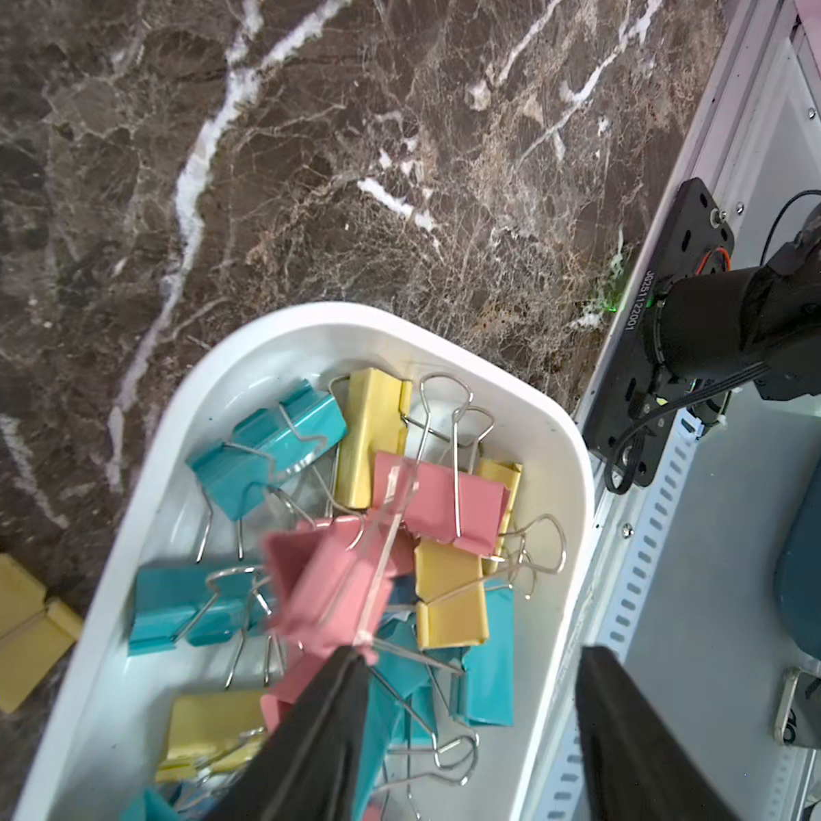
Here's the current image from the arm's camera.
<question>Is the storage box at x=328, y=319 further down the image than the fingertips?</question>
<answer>no</answer>
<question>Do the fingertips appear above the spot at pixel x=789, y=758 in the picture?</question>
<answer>yes</answer>
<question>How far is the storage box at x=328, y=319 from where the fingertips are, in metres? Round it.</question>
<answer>0.09 metres</answer>
